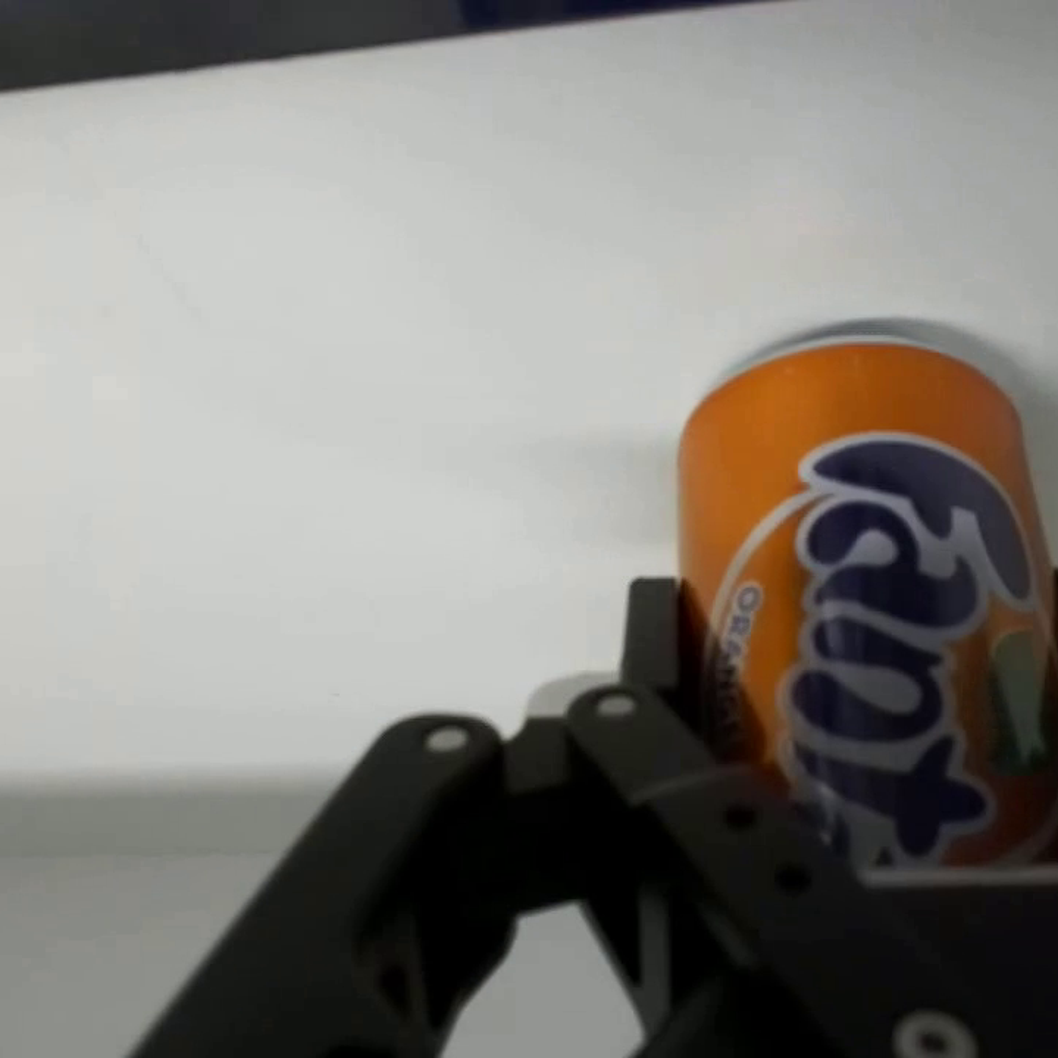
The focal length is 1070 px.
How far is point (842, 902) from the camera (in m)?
0.083
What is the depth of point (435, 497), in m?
0.213
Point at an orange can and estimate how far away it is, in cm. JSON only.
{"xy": [848, 397], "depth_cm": 15.4}
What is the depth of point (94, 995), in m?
0.380
